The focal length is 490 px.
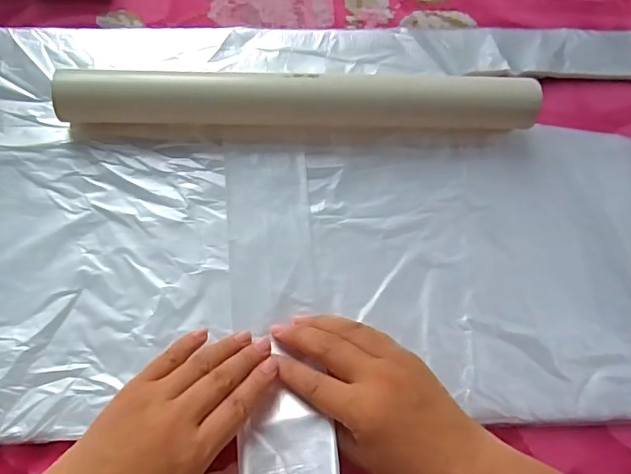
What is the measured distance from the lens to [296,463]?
0.312m

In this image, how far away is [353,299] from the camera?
36.7 centimetres

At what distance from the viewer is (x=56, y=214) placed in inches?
13.46

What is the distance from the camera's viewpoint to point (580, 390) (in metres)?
0.373

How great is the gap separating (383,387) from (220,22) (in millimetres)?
314

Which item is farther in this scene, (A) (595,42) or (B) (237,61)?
(A) (595,42)

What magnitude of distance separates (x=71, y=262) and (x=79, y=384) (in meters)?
0.083

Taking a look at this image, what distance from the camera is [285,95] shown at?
1.191 ft

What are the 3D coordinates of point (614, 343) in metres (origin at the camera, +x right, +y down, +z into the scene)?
(0.209, 0.074, 0.383)

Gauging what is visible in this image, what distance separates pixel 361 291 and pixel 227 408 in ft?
0.420

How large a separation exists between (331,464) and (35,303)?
223mm

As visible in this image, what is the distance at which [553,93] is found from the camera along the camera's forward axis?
0.434 metres

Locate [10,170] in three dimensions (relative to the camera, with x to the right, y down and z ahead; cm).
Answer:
(-22.8, -4.9, 34.2)

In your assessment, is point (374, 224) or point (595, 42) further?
point (595, 42)

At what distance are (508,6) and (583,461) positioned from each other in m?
0.361

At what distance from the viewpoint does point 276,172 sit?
1.226 feet

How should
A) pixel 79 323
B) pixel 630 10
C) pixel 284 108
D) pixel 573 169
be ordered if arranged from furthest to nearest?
1. pixel 630 10
2. pixel 573 169
3. pixel 284 108
4. pixel 79 323

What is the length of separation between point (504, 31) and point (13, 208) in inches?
16.70

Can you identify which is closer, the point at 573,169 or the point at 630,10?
the point at 573,169

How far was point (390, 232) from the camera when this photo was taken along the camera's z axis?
1.255ft

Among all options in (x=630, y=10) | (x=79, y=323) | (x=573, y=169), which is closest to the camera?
(x=79, y=323)

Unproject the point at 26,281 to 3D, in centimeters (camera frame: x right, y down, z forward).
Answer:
(-20.4, 3.2, 33.0)

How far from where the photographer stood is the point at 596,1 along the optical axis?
456 millimetres
